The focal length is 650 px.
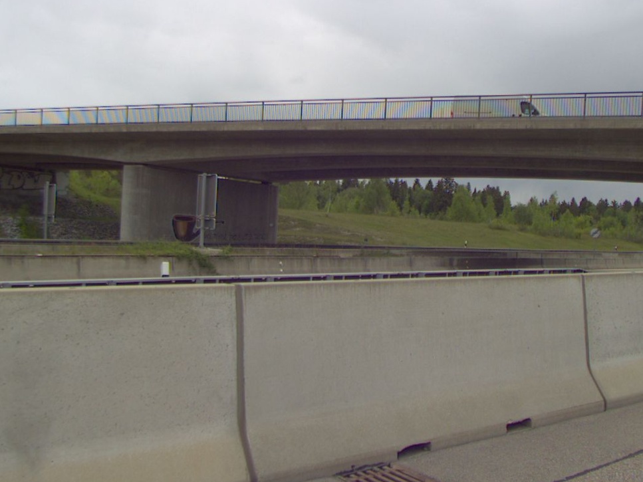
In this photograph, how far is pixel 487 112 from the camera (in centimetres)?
3738

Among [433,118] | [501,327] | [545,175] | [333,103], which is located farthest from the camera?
[545,175]

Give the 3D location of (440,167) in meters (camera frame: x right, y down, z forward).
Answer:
(7.63, -4.56, 41.69)

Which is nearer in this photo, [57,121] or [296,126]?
[296,126]

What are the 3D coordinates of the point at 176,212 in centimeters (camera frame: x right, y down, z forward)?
(-1010, -192, 4601)

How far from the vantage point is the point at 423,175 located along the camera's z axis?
46563 mm

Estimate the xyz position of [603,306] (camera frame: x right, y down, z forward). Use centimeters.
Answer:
(265, 59, 609)

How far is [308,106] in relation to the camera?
36.8 metres

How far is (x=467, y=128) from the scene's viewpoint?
32.9 m

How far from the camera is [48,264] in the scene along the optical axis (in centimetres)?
2116

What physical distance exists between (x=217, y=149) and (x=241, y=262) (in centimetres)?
1682

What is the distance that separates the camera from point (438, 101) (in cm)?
3366

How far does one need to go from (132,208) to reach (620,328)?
40.7 m

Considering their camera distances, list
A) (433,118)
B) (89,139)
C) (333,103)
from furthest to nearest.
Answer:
(89,139), (333,103), (433,118)

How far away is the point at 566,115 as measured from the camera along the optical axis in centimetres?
3113

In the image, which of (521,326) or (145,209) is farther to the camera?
(145,209)

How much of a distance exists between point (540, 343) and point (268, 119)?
33.5 m

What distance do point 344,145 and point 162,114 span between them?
11.8 meters

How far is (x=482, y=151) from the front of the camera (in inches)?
1363

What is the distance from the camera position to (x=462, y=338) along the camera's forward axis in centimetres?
501

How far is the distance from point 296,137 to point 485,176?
47.4ft

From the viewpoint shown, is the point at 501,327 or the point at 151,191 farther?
the point at 151,191

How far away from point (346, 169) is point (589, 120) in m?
21.3
